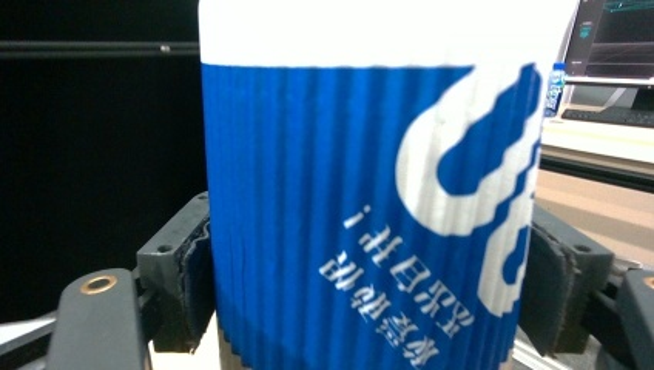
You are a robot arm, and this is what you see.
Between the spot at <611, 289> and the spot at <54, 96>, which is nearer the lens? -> spot at <611, 289>
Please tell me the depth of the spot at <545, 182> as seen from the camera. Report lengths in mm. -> 1309
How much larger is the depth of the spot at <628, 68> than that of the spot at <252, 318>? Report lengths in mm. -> 1287
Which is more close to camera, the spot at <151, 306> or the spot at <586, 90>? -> spot at <151, 306>
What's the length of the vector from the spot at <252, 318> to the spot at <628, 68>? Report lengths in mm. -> 1853
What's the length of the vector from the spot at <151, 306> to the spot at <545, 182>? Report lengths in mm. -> 1532
